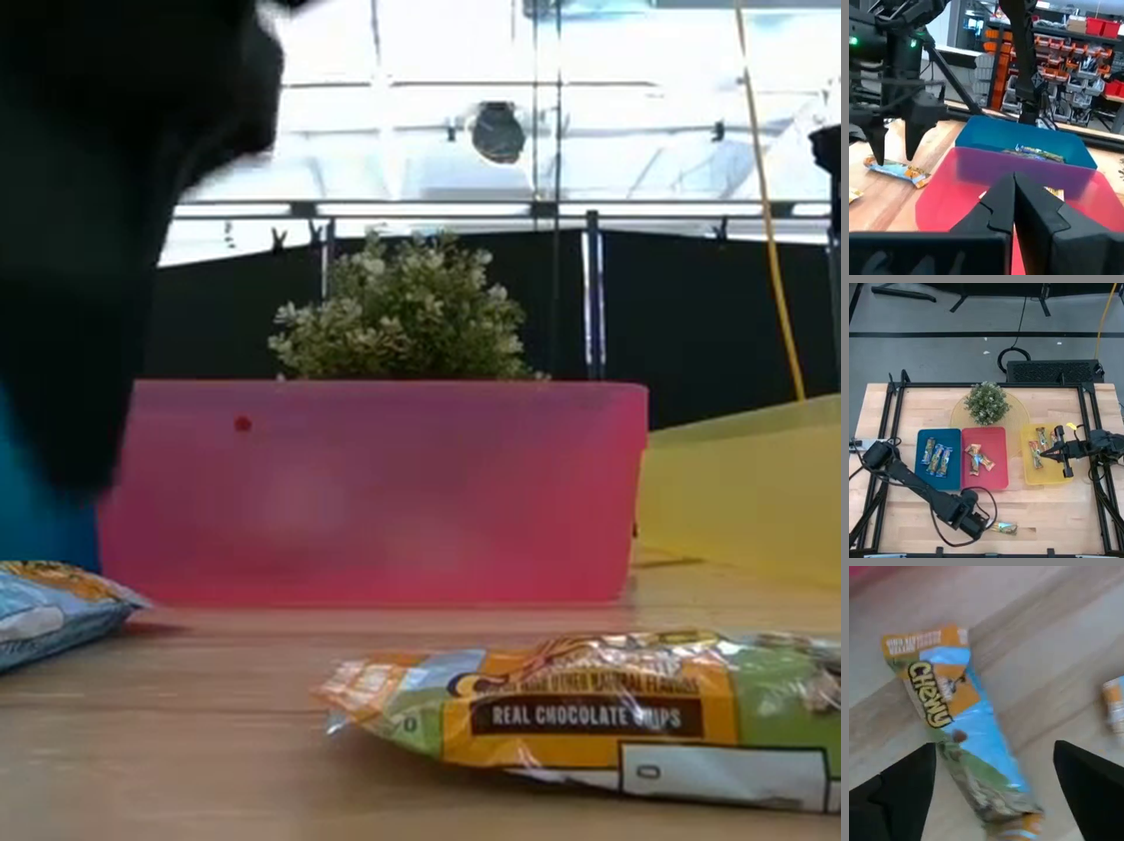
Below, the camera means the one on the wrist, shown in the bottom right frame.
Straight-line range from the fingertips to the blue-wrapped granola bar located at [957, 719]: 2.2 cm.
